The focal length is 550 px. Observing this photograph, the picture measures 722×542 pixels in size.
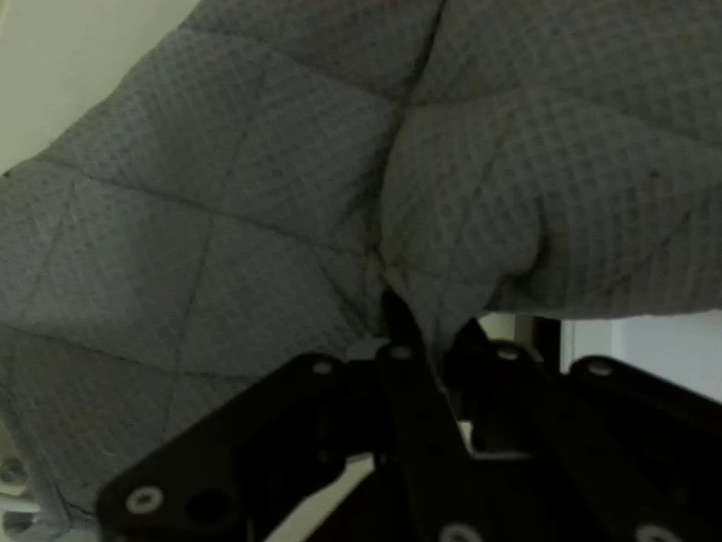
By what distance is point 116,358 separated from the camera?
166mm

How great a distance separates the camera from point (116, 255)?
0.16 metres

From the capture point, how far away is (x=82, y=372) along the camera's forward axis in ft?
0.54

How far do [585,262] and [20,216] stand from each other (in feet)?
0.53

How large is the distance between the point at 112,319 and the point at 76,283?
0.051ft

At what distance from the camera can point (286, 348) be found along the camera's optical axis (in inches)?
6.35

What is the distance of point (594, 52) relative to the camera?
0.12 metres

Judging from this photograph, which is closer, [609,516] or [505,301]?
[609,516]

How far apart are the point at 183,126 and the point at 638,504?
13.6 centimetres

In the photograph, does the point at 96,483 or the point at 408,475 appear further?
the point at 96,483

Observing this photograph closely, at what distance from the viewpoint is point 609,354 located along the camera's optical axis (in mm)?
627

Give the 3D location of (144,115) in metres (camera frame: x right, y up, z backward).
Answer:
(-0.062, 0.045, -0.154)

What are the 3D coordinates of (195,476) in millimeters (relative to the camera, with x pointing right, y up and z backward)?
(-27, -33, -87)

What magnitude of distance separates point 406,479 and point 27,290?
0.452 ft

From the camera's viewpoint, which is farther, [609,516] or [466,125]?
[466,125]

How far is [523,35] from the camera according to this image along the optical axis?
129mm

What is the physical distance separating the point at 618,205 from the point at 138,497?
4.36 inches

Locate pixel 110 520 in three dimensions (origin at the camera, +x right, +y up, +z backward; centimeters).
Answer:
(-3.6, -3.5, -7.6)

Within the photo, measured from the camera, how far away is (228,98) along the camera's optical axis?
0.15 meters

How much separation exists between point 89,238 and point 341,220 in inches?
3.01

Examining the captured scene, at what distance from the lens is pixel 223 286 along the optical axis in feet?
0.53

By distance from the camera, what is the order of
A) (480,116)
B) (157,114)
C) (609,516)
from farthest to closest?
1. (157,114)
2. (480,116)
3. (609,516)

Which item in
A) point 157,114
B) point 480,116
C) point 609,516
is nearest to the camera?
point 609,516
